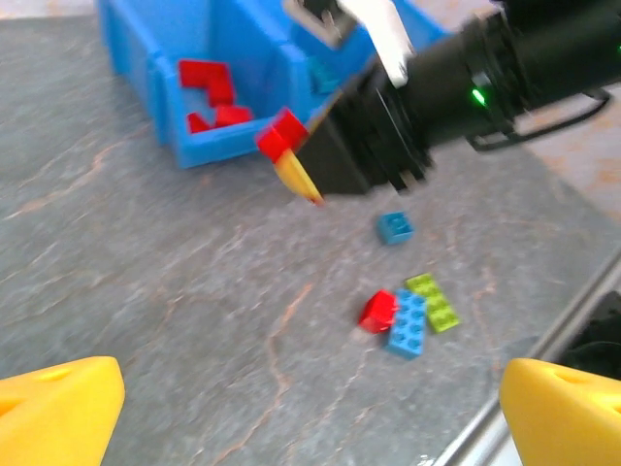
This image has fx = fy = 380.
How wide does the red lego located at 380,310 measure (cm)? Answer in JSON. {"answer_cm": 3.0}
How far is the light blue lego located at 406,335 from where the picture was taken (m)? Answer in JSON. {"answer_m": 0.366}
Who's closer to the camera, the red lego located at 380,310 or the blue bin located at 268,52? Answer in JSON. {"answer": "red lego"}
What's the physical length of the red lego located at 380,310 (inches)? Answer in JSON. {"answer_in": 1.7}
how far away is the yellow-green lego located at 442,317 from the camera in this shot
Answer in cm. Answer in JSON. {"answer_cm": 39.9}
